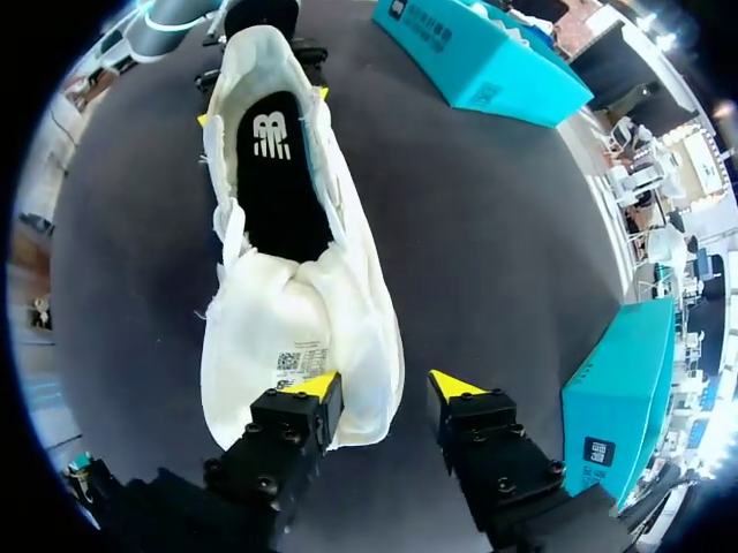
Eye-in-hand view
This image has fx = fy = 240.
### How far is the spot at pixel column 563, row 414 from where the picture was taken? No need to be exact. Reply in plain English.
The spot at pixel column 563, row 414 sits 234 mm from the camera.

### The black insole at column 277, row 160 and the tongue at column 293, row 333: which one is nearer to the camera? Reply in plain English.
When the black insole at column 277, row 160 and the tongue at column 293, row 333 are compared by distance to the camera, the closer is the tongue.

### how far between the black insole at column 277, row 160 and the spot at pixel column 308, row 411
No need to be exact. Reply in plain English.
The spot at pixel column 308, row 411 lies at a distance from the black insole at column 277, row 160 of about 162 mm.

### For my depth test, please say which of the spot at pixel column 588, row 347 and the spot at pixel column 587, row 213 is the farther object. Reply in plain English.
Depth comparison of the spot at pixel column 588, row 347 and the spot at pixel column 587, row 213: the farther is the spot at pixel column 587, row 213.

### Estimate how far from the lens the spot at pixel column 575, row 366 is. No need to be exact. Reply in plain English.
In camera coordinates, the spot at pixel column 575, row 366 has a depth of 252 mm.

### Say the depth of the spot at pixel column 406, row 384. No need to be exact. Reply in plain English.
Looking through the camera, the spot at pixel column 406, row 384 is about 186 mm away.

